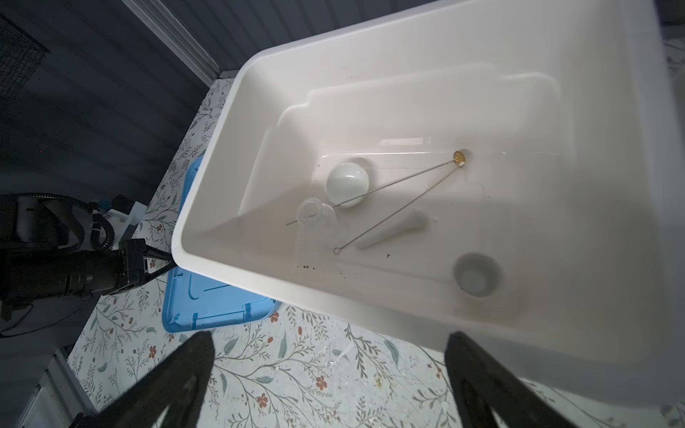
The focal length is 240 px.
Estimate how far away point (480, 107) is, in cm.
24.9
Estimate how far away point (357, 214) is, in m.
0.349
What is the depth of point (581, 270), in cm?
14.2
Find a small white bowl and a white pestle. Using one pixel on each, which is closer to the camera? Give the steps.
Small white bowl: pixel (348, 177), depth ≈ 35.7 cm
White pestle: pixel (415, 220), depth ≈ 30.9 cm
Comparison: 30.9 < 35.7
Closer: white pestle
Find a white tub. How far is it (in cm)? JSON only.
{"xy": [533, 83], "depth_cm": 21.1}
